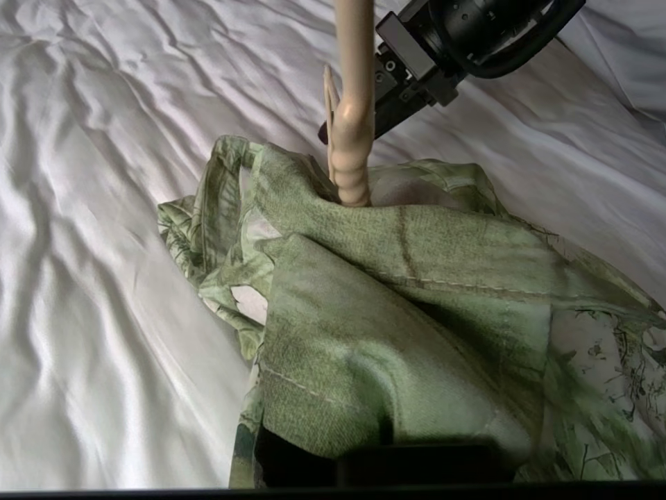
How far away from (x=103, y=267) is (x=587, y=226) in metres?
0.465

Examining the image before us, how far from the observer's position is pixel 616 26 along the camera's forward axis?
3.535ft

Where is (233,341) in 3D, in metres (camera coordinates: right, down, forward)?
(-0.073, 0.066, 0.322)

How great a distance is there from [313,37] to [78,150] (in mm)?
292

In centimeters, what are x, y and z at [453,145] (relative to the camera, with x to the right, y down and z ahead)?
(12.8, -11.1, 49.3)

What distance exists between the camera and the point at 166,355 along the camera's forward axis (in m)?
0.310

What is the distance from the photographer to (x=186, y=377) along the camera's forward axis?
0.304 m

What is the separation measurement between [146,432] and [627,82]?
127.8 cm

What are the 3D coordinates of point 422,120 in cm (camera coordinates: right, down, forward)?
(9.6, -14.0, 49.9)

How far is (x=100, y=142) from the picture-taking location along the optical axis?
385 mm

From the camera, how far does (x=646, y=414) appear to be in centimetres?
38.4

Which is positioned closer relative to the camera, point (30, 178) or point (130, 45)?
point (30, 178)

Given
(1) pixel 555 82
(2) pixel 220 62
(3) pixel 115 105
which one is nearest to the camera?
(3) pixel 115 105

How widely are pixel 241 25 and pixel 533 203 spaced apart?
37.4 cm

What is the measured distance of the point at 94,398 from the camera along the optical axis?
0.947ft

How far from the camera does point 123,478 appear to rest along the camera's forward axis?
0.896 ft

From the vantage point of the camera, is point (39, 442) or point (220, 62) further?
point (220, 62)

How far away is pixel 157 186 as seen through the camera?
380mm

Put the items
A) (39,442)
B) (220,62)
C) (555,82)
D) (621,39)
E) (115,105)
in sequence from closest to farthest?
(39,442)
(115,105)
(220,62)
(555,82)
(621,39)

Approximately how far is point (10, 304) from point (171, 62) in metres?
0.283

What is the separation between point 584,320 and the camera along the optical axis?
1.318 ft

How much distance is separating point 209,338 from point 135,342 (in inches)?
2.04

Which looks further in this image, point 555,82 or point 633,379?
point 555,82
